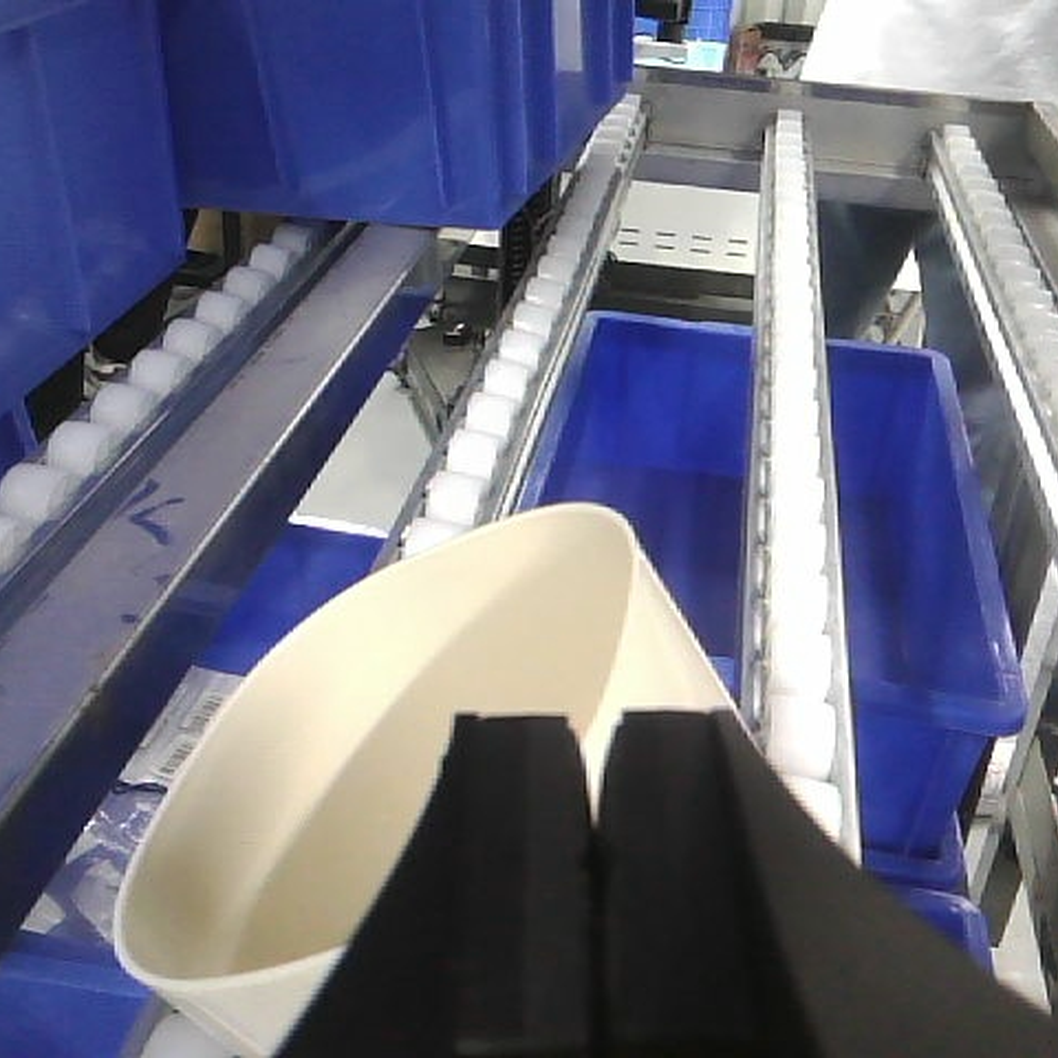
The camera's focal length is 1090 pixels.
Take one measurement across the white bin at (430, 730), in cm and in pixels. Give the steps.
Physical span ≈ 15.9 cm
Edges: (122, 960), (652, 565)
Span in the image = √((652 − 122)² + (960 − 565)²) = 661 px
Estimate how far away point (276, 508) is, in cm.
46.1
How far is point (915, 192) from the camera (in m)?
1.013
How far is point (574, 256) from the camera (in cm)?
71.1
